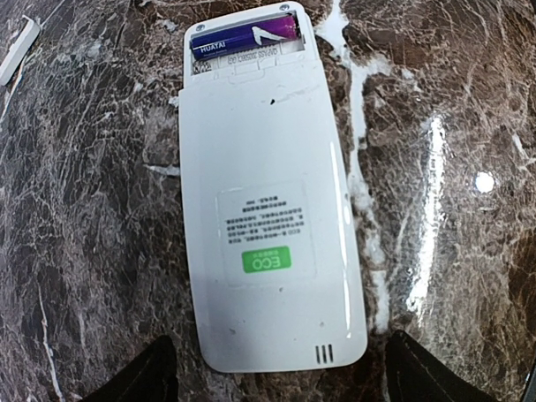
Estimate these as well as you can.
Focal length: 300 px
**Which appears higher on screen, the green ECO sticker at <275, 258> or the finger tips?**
the green ECO sticker at <275, 258>

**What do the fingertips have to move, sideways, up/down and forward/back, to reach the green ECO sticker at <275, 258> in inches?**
left 0.1 in, then up 1.3 in, then forward 0.4 in

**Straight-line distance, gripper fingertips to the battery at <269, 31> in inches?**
4.7 in

